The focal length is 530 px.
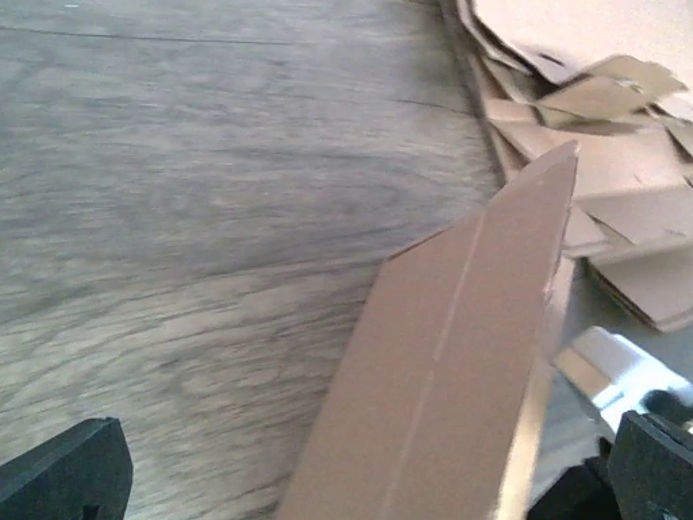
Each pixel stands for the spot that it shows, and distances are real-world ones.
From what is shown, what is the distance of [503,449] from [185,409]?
15.2 cm

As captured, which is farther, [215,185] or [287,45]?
[287,45]

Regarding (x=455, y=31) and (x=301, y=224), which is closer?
(x=301, y=224)

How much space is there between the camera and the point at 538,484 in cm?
31.3

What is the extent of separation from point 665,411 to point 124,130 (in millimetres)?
261

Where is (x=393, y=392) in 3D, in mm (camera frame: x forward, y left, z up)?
(211, -19, -53)

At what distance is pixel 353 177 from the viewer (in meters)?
0.32

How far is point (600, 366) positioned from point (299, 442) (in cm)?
14.6

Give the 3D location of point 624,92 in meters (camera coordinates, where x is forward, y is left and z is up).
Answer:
(0.361, -0.196, 0.118)

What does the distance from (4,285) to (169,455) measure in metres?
0.10

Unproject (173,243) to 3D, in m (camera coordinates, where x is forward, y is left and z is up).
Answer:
(0.261, 0.084, 0.008)

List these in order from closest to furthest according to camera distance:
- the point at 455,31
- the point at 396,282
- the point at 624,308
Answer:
1. the point at 396,282
2. the point at 624,308
3. the point at 455,31

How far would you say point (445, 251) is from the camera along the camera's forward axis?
0.804 ft

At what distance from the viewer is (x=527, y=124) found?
39.1cm

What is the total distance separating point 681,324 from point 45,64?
41.9cm

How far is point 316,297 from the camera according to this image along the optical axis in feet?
0.94

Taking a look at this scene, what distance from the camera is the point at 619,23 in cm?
48.1

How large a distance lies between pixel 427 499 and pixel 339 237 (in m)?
0.17

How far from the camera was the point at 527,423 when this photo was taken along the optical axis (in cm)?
14.6

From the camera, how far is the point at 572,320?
36.7cm

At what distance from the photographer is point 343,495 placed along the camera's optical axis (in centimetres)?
20.0

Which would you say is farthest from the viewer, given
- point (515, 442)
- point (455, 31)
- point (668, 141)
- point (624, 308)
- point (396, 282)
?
point (668, 141)
